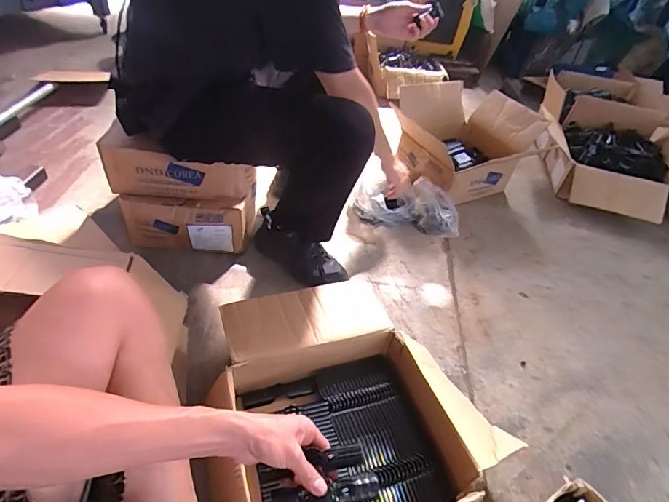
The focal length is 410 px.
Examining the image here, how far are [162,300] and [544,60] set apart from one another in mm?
2205

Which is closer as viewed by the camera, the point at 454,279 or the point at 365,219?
the point at 454,279

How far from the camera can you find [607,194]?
53.55 inches

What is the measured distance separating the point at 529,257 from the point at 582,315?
0.218 meters

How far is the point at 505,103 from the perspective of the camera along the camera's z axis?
1.446 metres

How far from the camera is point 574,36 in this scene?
76.85 inches

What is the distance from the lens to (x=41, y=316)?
1.475 feet

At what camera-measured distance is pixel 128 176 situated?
925 mm

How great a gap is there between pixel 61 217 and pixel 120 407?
81.0 cm

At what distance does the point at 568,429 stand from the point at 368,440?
16.81 inches

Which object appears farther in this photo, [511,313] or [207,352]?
[511,313]

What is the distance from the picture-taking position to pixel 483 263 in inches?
45.55

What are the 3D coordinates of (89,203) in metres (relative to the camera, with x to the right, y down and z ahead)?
(-0.646, -0.125, 1.092)

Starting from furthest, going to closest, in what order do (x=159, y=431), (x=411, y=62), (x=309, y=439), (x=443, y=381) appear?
(x=411, y=62), (x=443, y=381), (x=309, y=439), (x=159, y=431)

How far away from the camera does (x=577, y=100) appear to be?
1509 millimetres

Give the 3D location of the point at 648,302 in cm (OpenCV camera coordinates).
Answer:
(81.6, 13.3, 106.8)

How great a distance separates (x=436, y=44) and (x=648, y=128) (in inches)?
42.83

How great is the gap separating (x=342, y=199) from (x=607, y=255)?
0.896 meters

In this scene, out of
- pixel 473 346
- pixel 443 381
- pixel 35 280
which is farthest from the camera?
pixel 473 346

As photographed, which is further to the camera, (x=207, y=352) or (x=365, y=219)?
(x=365, y=219)

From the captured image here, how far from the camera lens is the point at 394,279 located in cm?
106.6

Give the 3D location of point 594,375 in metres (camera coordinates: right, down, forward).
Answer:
(0.577, 0.276, 0.914)

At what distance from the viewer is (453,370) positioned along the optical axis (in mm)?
883
